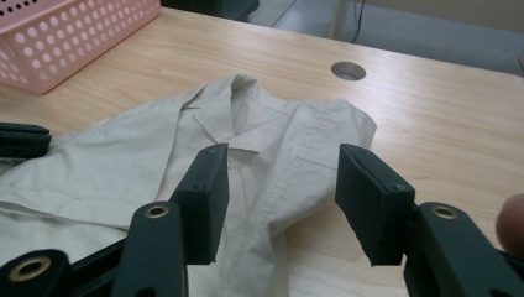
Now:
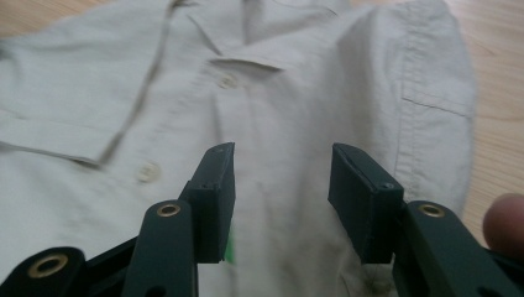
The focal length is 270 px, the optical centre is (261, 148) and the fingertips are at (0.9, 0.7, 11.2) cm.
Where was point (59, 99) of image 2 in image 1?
[104, 183]
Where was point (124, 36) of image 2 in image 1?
[148, 133]
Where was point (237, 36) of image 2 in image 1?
[229, 130]
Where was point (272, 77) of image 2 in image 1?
[253, 158]
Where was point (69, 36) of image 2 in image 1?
[107, 134]
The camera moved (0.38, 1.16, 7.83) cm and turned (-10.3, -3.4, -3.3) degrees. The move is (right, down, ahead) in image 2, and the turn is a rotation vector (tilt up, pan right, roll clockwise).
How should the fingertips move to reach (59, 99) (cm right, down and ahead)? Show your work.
Same point in image 1: (104, 183)
Lens distortion: small
Corrected for the turn = (104, 183) rotated by (10.3, 3.4, 3.3) degrees = (125, 126)
Disparity in x = 125 - 59 = 66 px
Pixels from centre = 125 - 261 = -136 px
Depth = (focal length × move right - pixels from centre × move ahead) / disparity = (270 × 0.38 - (-136) × 7.83) / 66 = (102.6 - (-1064.88)) / 66 = 1167.48 / 66 = 17.7 cm
Right of the camera = (x - centre x) × depth / focal length = (59 - 261) × 17.7 / 270 = -13.2 cm
Down from the camera = (y - centre y) × depth / focal length = (99 - 148) × 17.7 / 270 = -3.2 cm
Offset = (right, down, depth) - fingertips = (-13.2, -3.2, 17.7) - (0.9, 0.7, 11.2) = (-14.1, -3.9, 6.5) cm
Would the fingertips close on that exact spot? no
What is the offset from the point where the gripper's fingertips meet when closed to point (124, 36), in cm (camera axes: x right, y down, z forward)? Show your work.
Same point in image 1: (148, 133)
Lens distortion: small
Corrected for the turn = (148, 133) rotated by (10.3, 3.4, 3.3) degrees = (166, 78)
Disparity in x = 166 - 124 = 42 px
Pixels from centre = 166 - 261 = -95 px
Depth = (focal length × move right - pixels from centre × move ahead) / disparity = (270 × 0.38 - (-95) × 7.83) / 42 = (102.6 - (-743.85)) / 42 = 846.45 / 42 = 20.2 cm
Right of the camera ≈ -10.4 cm
Down from the camera ≈ -8.5 cm
Offset = (right, down, depth) - fingertips = (-10.4, -8.5, 20.2) - (0.9, 0.7, 11.2) = (-11.3, -9.2, 9.0) cm
Would the fingertips close on that exact spot? no
